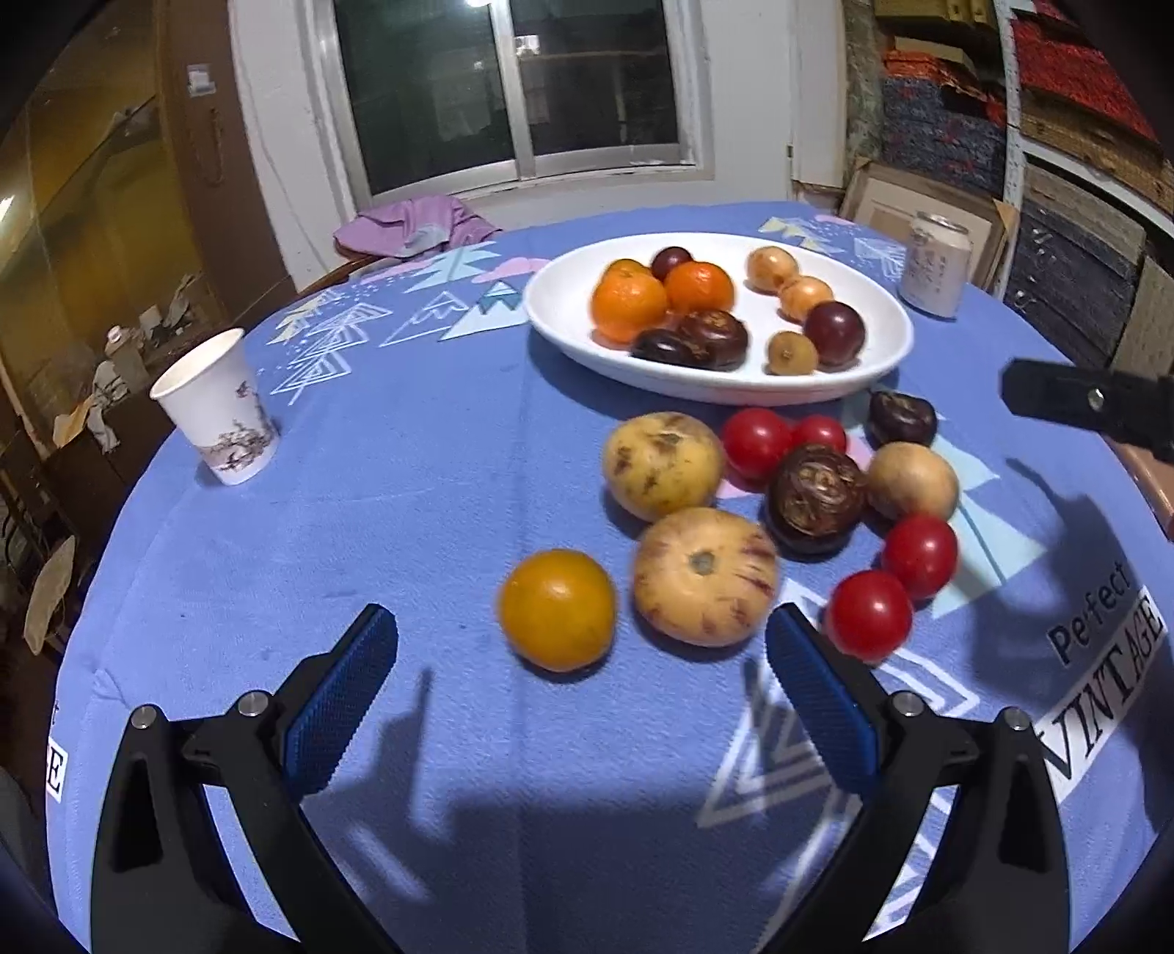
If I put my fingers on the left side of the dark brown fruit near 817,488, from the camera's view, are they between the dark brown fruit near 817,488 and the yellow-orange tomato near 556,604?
yes
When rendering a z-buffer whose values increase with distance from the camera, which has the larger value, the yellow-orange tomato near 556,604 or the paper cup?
the paper cup
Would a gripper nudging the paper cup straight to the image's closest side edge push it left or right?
left
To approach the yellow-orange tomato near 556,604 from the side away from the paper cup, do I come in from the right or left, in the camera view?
right
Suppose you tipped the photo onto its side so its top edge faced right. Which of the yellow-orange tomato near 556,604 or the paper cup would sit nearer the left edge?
the yellow-orange tomato
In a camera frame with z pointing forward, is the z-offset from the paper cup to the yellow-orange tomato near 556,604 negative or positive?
negative
